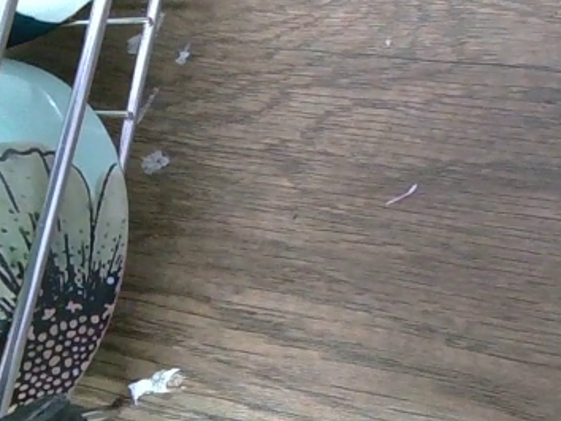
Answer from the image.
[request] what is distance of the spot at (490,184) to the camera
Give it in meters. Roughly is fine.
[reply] Estimated at 0.16 meters.
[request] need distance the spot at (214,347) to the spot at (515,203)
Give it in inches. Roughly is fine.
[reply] That's roughly 4 inches.
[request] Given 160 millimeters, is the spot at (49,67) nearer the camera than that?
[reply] nope
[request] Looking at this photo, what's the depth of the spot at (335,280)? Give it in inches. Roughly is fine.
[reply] 7 inches.
